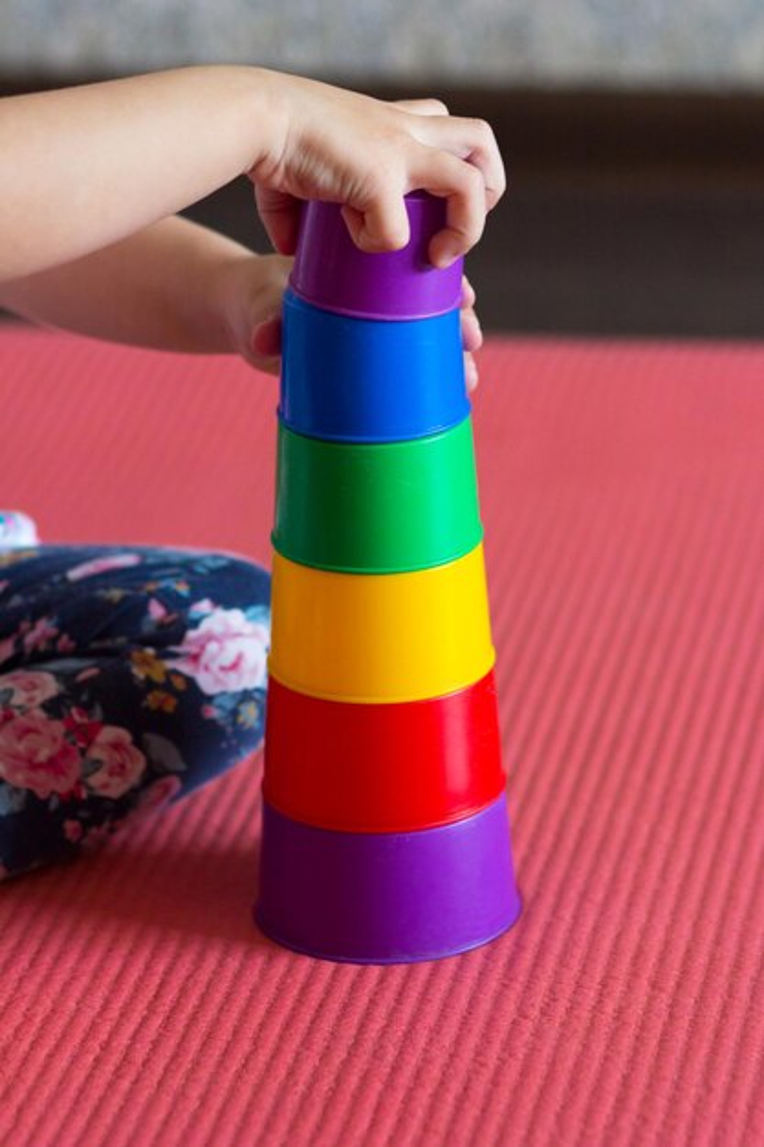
the yellow cup near <380, 631> long side = 7.3 cm.
the purple cup at bottom near <387, 889> length estimate = 8.8 cm.
the green cup near <376, 502> length estimate = 6.6 cm.
estimated width of the purple cup at top near <376, 270> = 5.4 cm.
longest extent of the blue cup near <371, 374> = 5.9 cm.
length estimate for the red cup near <382, 759> = 8.0 cm.
